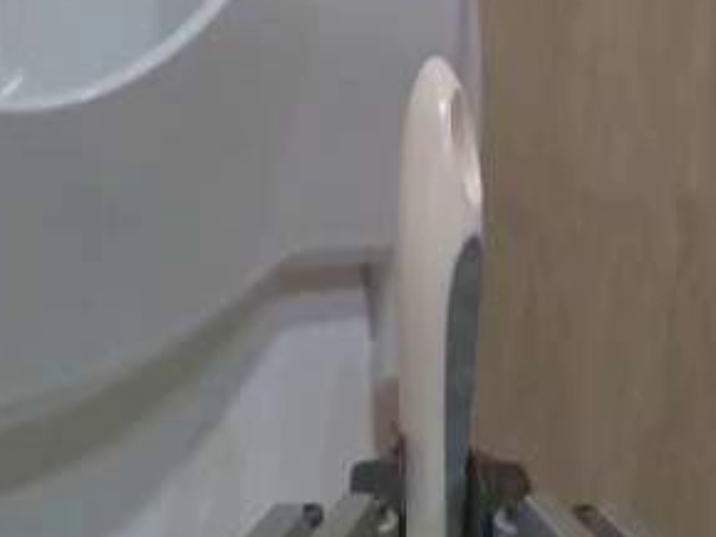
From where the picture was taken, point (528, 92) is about 64.8 cm away.
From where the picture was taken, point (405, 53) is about 31.0 cm away.
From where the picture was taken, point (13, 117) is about 21.3 cm away.
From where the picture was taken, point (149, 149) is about 24.0 cm away.
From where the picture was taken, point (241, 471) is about 30.1 cm away.
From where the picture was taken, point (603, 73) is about 58.3 cm away.
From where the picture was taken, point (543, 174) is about 64.1 cm away.
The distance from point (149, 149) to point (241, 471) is 10.4 cm.
